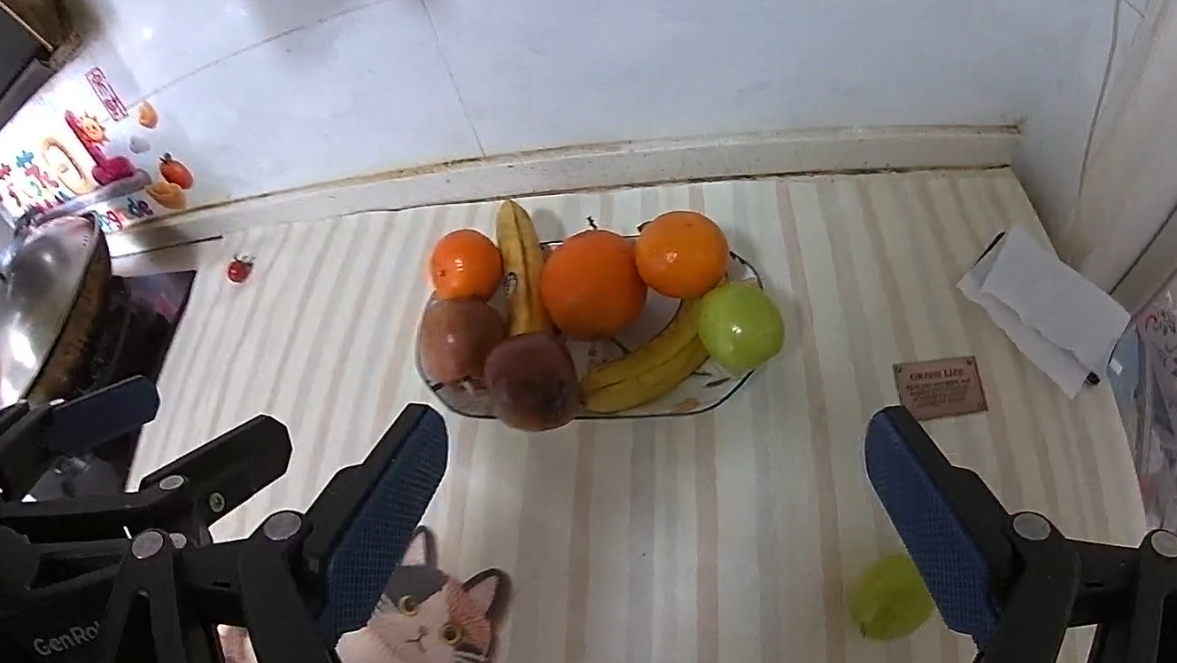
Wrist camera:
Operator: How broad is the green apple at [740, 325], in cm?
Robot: 5.4 centimetres.
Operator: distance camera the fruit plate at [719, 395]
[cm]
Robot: 37.7 centimetres.
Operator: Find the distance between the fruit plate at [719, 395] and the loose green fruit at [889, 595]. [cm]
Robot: 18.3 centimetres.
